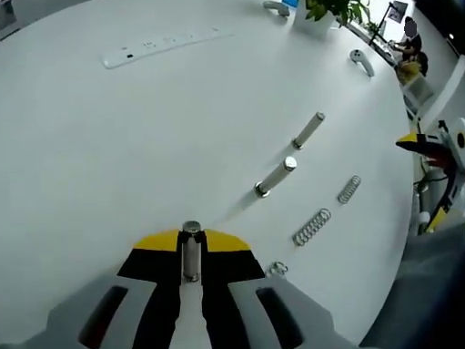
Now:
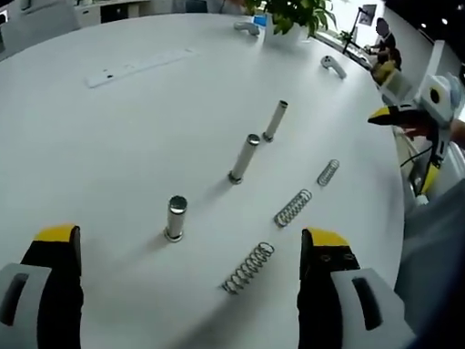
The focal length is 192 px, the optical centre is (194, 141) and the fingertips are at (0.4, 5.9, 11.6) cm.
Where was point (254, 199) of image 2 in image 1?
[276, 214]
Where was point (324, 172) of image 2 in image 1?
[345, 189]
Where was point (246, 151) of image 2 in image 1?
[279, 173]
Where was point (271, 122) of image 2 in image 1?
[303, 131]
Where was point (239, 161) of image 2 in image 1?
[270, 179]
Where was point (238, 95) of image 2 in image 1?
[267, 88]
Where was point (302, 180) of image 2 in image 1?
[323, 196]
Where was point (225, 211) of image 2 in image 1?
[247, 227]
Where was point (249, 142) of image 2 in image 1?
[285, 166]
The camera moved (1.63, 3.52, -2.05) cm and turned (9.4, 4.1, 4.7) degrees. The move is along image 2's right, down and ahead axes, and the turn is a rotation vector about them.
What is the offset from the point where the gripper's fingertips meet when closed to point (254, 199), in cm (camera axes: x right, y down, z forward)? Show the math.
Match in image 1: (276, 214)
Lens distortion: too large to triangulate
Depth by eye ≈ 18.0 cm
Right of the camera ≈ 6.0 cm
Down from the camera ≈ 5.8 cm
From the fingertips = (right, down, depth) − fingertips = (6.0, 5.8, 18.0) − (0.4, 5.9, 11.6) = (5.6, -0.1, 6.4) cm
Between the fingers? no
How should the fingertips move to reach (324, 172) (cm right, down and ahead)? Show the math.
Match in image 1: (345, 189)
Lens distortion: too large to triangulate
Depth by eye ≈ 20.1 cm
Right of the camera ≈ 16.5 cm
Down from the camera ≈ 3.9 cm
From the fingertips = (right, down, depth) − fingertips = (16.5, 3.9, 20.1) − (0.4, 5.9, 11.6) = (16.1, -2.0, 8.5) cm
Between the fingers? no
